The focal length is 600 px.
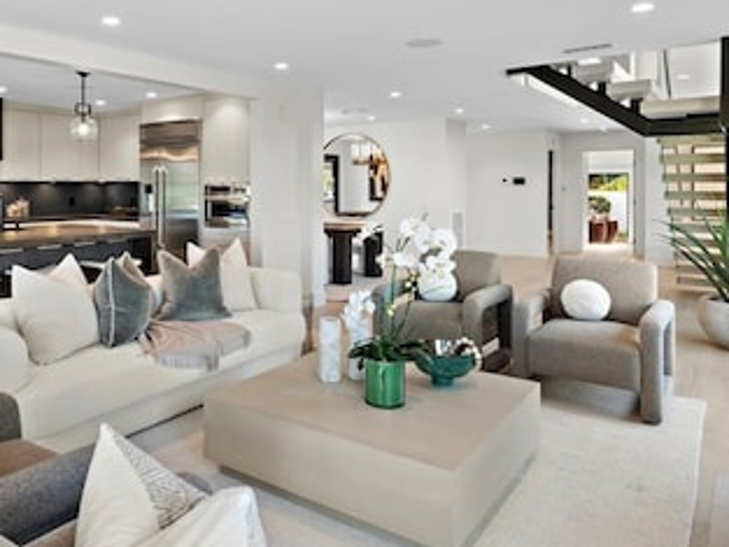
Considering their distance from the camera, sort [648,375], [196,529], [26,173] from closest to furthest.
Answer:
1. [196,529]
2. [648,375]
3. [26,173]

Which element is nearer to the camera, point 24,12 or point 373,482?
point 373,482

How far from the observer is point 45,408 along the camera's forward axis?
2.65m

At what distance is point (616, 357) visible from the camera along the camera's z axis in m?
3.86

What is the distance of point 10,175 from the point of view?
698 centimetres

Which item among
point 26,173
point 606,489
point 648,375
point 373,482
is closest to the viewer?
point 373,482

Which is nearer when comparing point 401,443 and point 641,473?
point 401,443

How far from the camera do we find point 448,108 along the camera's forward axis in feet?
27.7

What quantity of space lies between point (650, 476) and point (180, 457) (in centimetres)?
221

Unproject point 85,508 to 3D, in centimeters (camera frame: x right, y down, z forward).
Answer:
(-52, 42, 110)

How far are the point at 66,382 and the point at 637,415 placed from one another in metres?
3.18

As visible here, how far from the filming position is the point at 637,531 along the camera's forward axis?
274 cm

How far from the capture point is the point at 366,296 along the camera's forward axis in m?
3.11

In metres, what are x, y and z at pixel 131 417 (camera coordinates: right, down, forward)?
(-1.25, 0.75, 3.16)

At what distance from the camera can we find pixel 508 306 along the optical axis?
4644 millimetres

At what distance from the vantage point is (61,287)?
121 inches

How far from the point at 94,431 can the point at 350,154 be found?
33.0 ft

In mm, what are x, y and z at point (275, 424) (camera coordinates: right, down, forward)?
(-391, 611, 2580)

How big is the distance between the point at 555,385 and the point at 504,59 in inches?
104

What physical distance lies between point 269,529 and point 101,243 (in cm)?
347

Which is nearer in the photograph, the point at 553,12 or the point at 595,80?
the point at 553,12

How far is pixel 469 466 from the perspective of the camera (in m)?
2.38

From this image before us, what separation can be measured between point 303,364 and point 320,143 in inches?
165
